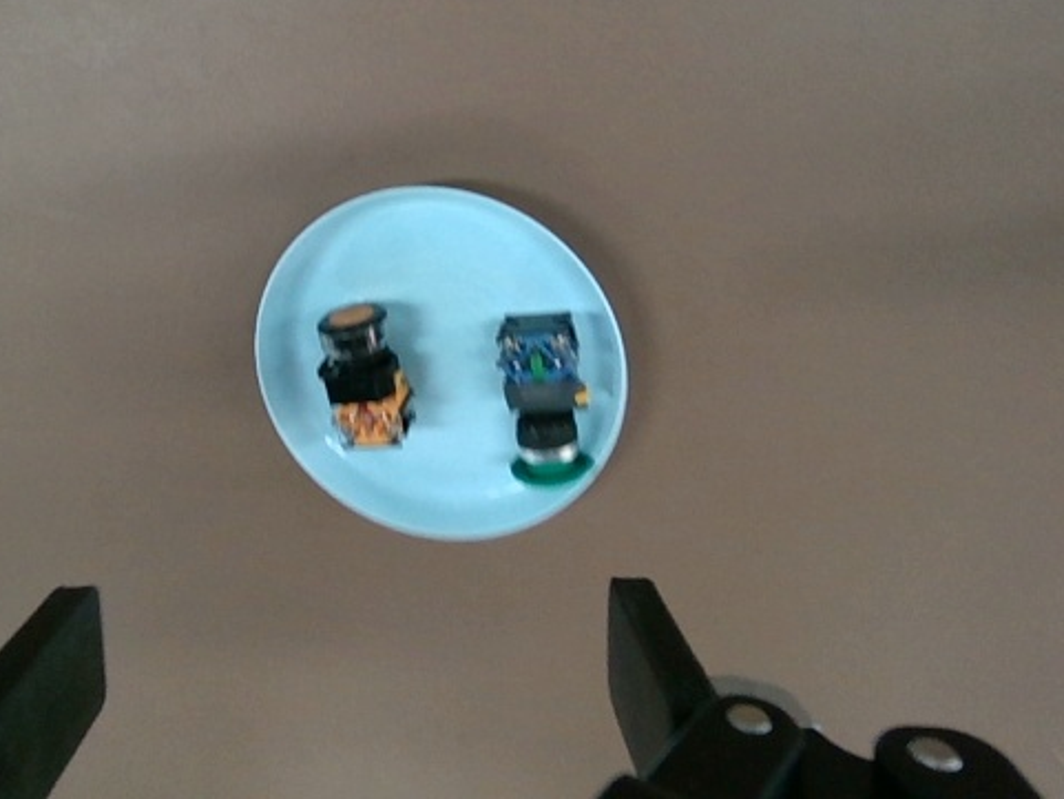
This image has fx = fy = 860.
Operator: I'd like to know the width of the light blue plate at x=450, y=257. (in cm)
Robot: 19 centimetres
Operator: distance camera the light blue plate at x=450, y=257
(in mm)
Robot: 416 millimetres
